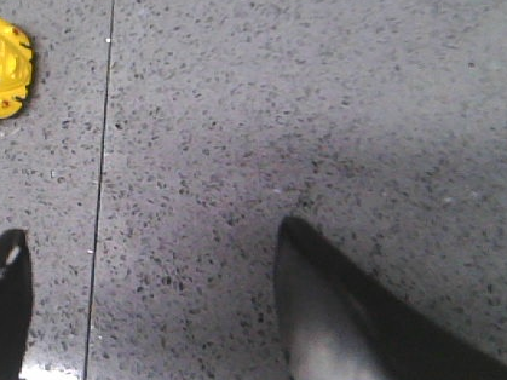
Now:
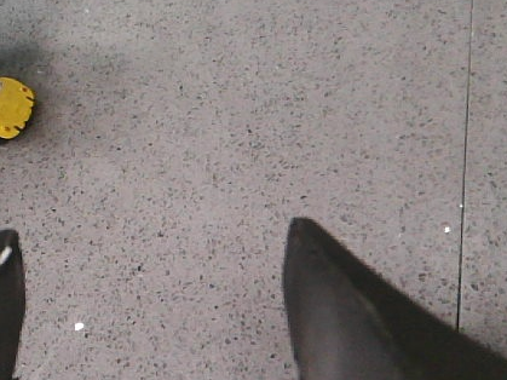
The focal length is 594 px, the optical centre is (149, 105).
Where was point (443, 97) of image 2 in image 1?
out of view
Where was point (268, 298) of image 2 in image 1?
out of view
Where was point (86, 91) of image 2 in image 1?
out of view
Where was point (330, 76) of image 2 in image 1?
out of view
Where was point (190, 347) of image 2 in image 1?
out of view
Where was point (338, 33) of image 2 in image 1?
out of view
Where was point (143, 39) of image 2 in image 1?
out of view
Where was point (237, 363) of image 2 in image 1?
out of view
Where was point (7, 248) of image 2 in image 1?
on the gripper
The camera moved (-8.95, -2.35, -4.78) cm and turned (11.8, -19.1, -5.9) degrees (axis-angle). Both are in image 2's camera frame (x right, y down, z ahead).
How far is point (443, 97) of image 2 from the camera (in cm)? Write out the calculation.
Same point in image 1: out of view, so can't triangulate
Depth ≈ 34.3 cm
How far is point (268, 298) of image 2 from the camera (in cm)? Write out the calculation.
Same point in image 1: out of view, so can't triangulate
Depth ≈ 31.7 cm
